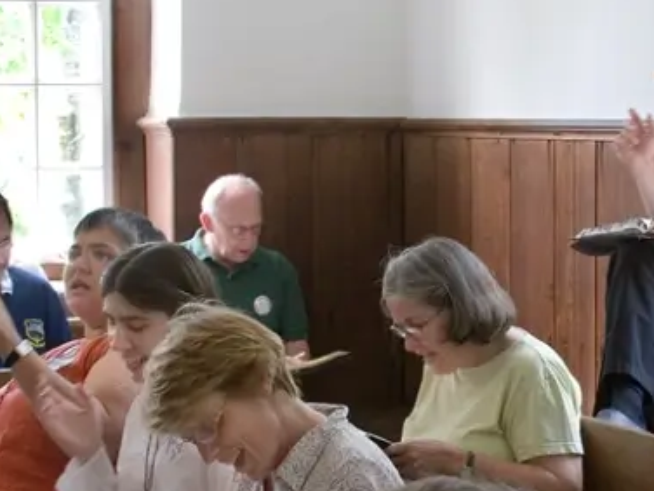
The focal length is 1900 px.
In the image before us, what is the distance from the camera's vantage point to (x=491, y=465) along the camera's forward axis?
3681mm

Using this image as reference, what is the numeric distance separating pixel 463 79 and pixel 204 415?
4.30 m

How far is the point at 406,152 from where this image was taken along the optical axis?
770cm

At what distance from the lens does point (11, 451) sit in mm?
4001

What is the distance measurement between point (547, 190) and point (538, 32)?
22.1 inches

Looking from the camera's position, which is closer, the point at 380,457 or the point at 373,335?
the point at 380,457

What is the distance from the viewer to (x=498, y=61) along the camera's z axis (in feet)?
22.6

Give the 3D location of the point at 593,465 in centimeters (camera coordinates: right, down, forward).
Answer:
(54, 45, 382)

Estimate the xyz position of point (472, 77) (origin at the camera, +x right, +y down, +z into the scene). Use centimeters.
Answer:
(54, -63, 710)

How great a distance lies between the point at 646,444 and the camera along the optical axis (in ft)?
11.8

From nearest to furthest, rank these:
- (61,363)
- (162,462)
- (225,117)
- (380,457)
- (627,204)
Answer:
(380,457), (162,462), (61,363), (627,204), (225,117)

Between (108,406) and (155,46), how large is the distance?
4186 mm

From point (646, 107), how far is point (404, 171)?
183cm

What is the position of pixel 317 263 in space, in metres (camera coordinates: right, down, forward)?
(-0.04, 0.07, 7.74)

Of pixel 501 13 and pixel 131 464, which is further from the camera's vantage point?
pixel 501 13

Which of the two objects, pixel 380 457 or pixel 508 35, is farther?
pixel 508 35

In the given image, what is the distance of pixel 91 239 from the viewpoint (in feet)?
15.3

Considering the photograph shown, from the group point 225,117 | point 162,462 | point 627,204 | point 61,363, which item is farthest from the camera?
point 225,117

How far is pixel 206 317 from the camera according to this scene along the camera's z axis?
3.11 m

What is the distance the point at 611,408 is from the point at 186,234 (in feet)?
9.17

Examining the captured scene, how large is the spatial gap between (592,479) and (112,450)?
97 centimetres

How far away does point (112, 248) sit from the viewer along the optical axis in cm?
463

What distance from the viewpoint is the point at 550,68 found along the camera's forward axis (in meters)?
6.54
